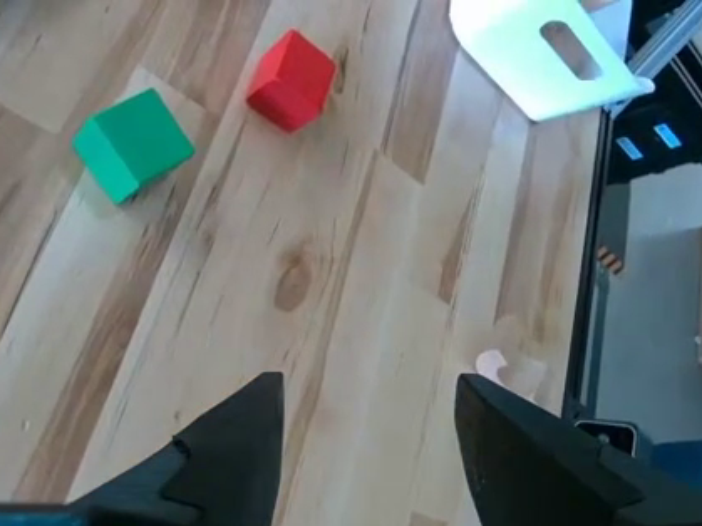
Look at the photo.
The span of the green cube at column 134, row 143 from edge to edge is 41 mm.
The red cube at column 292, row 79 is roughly 39 mm across.
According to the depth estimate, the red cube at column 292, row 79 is 257 mm from the camera.
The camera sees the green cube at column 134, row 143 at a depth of 209 mm.
